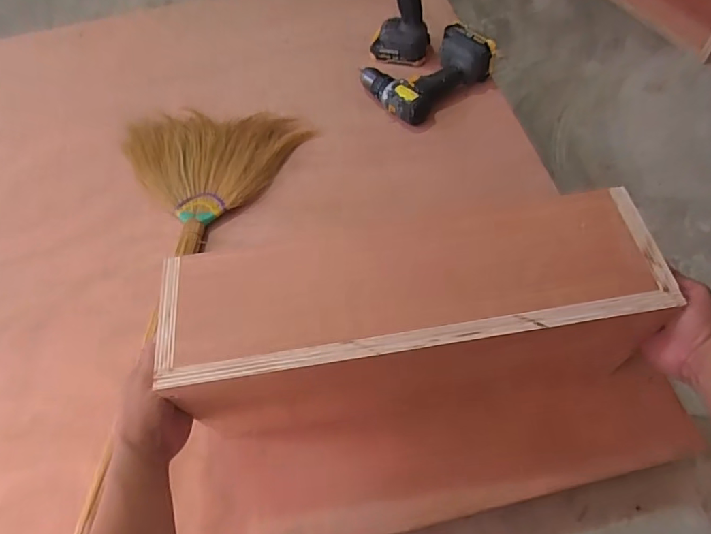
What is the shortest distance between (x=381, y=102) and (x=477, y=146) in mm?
204

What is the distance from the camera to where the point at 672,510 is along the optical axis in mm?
639

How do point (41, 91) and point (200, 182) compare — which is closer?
point (200, 182)

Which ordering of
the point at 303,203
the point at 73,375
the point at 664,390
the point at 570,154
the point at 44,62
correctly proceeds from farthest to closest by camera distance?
the point at 44,62, the point at 570,154, the point at 303,203, the point at 73,375, the point at 664,390

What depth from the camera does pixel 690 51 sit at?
3.568 ft

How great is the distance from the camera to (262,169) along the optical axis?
0.863 metres

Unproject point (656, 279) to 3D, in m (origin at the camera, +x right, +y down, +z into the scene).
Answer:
(0.291, 0.012, 0.474)

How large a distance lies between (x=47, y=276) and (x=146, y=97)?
1.404 feet

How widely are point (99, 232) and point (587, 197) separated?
76.4 cm

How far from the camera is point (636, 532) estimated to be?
635 millimetres

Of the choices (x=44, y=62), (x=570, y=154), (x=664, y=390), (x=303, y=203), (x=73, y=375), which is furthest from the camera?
(x=44, y=62)

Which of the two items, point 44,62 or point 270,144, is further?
point 44,62

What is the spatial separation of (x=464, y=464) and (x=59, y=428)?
55.5cm

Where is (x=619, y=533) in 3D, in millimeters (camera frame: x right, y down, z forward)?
(344, 348, 638)

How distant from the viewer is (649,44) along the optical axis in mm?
1121

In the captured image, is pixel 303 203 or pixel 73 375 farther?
pixel 303 203

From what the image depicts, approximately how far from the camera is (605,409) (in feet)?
1.999

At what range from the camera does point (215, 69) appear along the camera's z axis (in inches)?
42.19

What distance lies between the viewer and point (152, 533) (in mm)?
399

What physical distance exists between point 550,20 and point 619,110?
1.113 feet

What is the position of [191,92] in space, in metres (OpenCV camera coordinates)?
(-0.346, -0.367, 1.034)

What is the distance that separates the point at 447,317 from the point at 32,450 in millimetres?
605

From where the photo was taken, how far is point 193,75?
1063 millimetres
